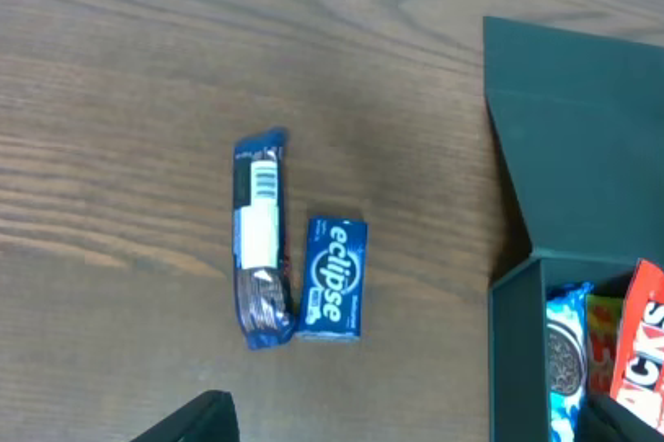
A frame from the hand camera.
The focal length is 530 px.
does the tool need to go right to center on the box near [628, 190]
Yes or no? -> yes
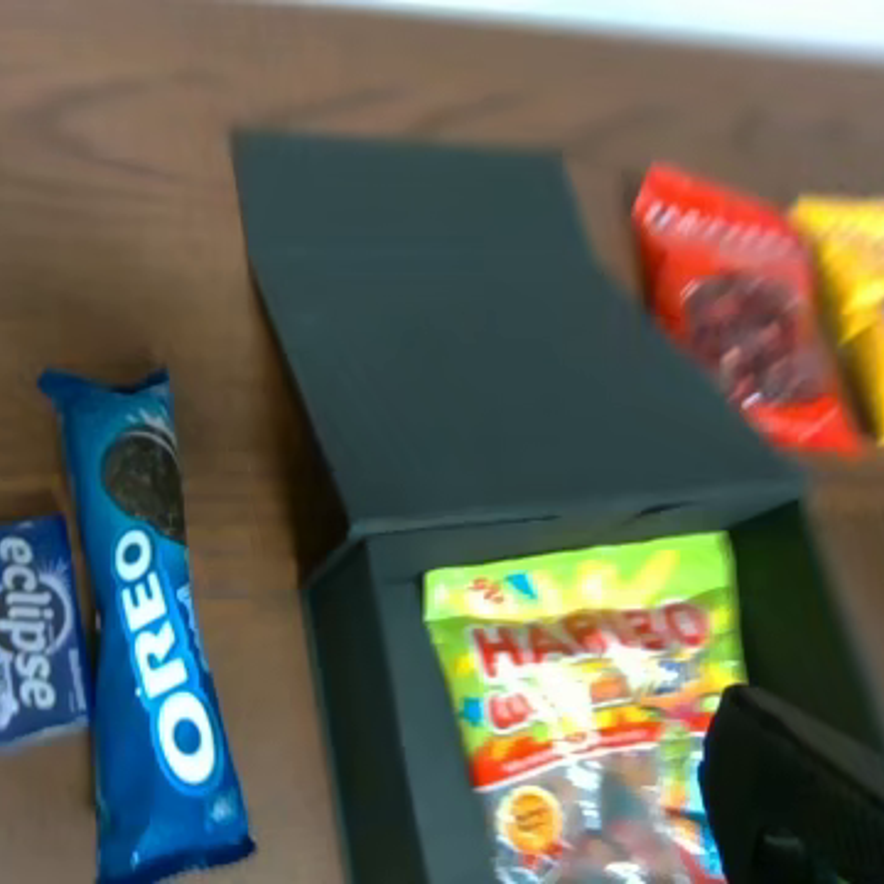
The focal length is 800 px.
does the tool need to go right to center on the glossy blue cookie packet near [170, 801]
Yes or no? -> no
